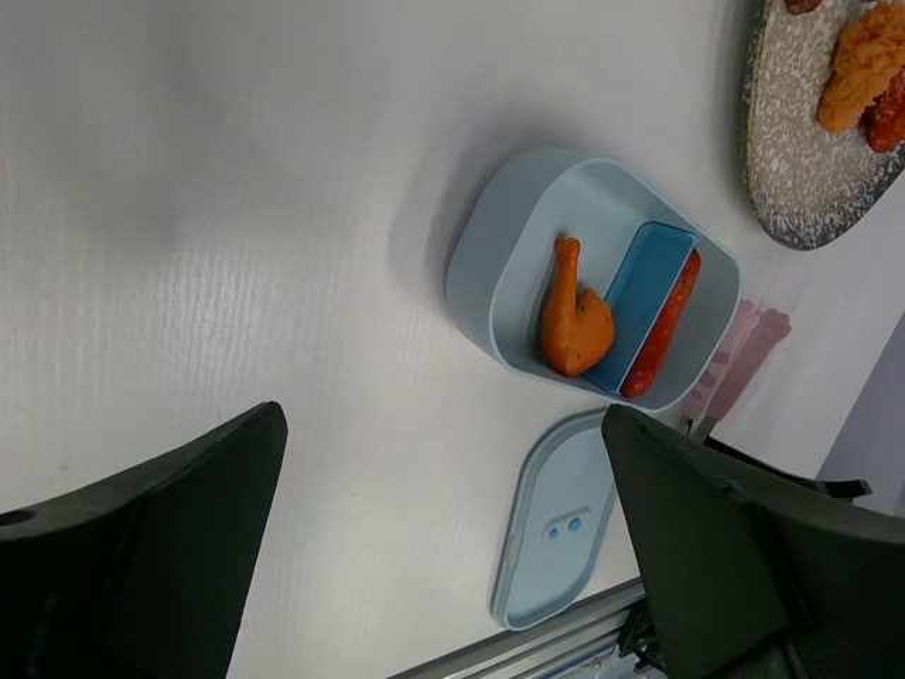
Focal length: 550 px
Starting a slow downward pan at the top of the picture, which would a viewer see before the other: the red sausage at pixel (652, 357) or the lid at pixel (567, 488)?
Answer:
the red sausage
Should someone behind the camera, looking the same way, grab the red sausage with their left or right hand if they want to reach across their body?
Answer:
left
